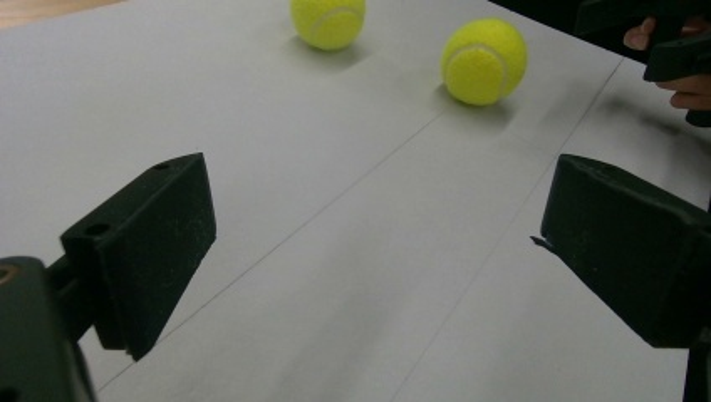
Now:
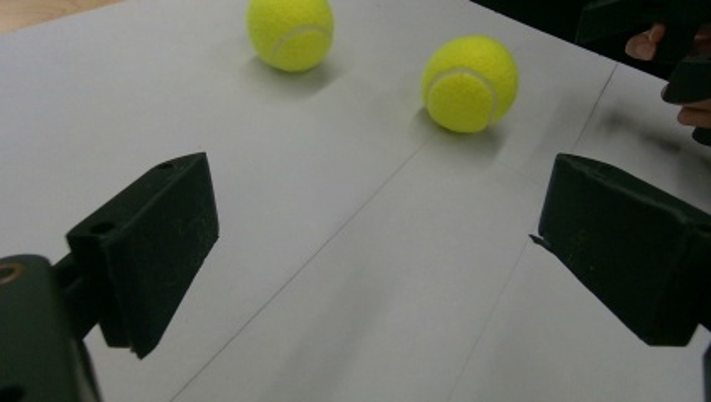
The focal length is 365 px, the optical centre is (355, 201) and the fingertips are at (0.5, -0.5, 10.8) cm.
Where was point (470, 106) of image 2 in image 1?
[483, 77]
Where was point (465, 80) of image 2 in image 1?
[479, 54]
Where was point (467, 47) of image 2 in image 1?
[482, 26]
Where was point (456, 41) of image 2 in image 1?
[474, 22]
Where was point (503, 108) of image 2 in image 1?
[513, 81]
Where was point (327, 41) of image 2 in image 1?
[359, 22]
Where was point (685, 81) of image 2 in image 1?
[660, 63]
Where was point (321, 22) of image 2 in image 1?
[354, 5]
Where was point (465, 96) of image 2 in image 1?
[479, 68]
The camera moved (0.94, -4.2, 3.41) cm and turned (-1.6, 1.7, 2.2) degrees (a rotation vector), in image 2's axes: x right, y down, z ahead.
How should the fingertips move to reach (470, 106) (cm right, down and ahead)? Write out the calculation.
Match in image 1: (483, 77)
Lens distortion: small
Corrected for the turn = (483, 77) rotated by (1.6, -1.7, -2.2) degrees = (467, 62)
Disparity in y = 62 − 106 = -44 px
Pixels from centre = 62 − 201 = -139 px
Depth = (focal length × move down − pixels from centre × move ahead) ÷ disparity = (365 × (-4.2) − (-139) × 3.41) ÷ (-44) = (-1533 − (-473.99)) ÷ (-44) = -1059.01 ÷ (-44) = 24.1 cm
Right of the camera = (x − centre x) × depth ÷ focal length = (470 − 355) × 24.1 ÷ 365 = 7.6 cm
Down from the camera = (y − centre y) × depth ÷ focal length = (106 − 201) × 24.1 ÷ 365 = -6.3 cm
Offset = (right, down, depth) − fingertips = (7.6, -6.3, 24.1) − (0.5, -0.5, 10.8) = (7.1, -5.8, 13.3) cm
Between the fingers? no
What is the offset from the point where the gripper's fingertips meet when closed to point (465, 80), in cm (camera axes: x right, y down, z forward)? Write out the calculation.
Match in image 1: (479, 54)
Lens distortion: small
Corrected for the turn = (479, 54) rotated by (1.6, -1.7, -2.2) degrees = (463, 39)
Disparity in y = 39 − 80 = -41 px
Pixels from centre = 39 − 201 = -162 px
Depth = (focal length × move down − pixels from centre × move ahead) ÷ disparity = (365 × (-4.2) − (-162) × 3.41) ÷ (-41) = (-1533 − (-552.42)) ÷ (-41) = -980.58 ÷ (-41) = 23.9 cm
Right of the camera = (x − centre x) × depth ÷ focal length = (465 − 355) × 23.9 ÷ 365 = 7.2 cm
Down from the camera = (y − centre y) × depth ÷ focal length = (80 − 201) × 23.9 ÷ 365 = -7.9 cm
Offset = (right, down, depth) − fingertips = (7.2, -7.9, 23.9) − (0.5, -0.5, 10.8) = (6.7, -7.4, 13.1) cm
Between the fingers? no
